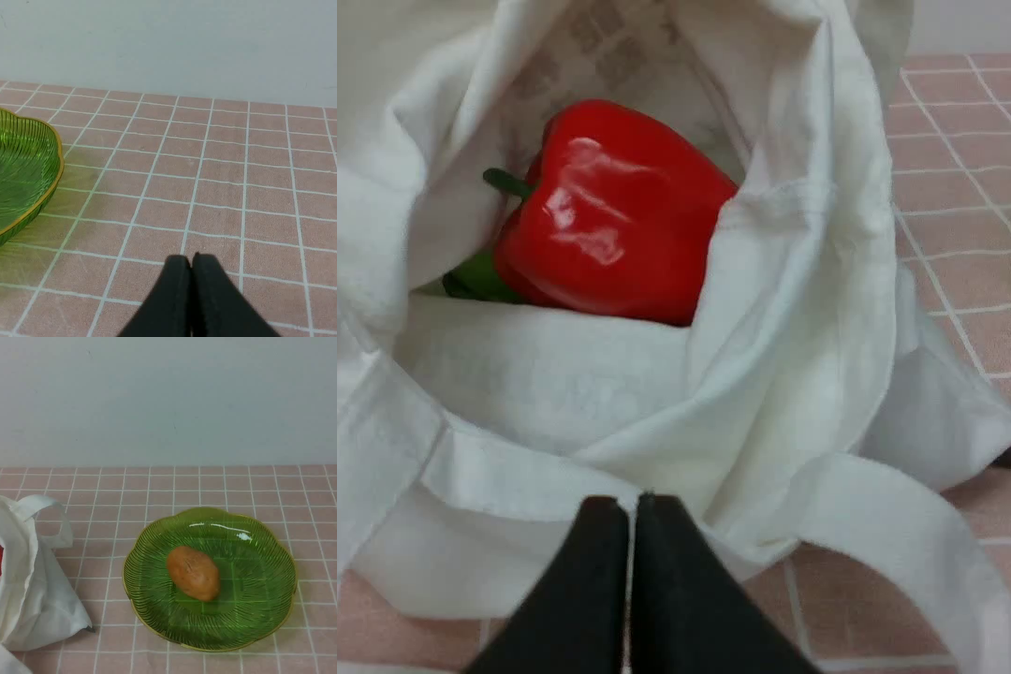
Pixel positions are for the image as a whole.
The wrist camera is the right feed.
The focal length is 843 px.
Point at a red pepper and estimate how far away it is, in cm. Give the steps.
Pixel: (611, 216)
Edges: (565, 308), (632, 109)
Apparent span = √((632 − 565)² + (308 − 109)²) = 210 px
True span ≈ 6.6 cm
Depth = focal length × true span / apparent span = 843 × 6.6 / 210 = 26.5 cm
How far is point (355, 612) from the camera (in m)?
0.256
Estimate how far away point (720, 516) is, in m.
0.225
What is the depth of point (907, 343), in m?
0.257
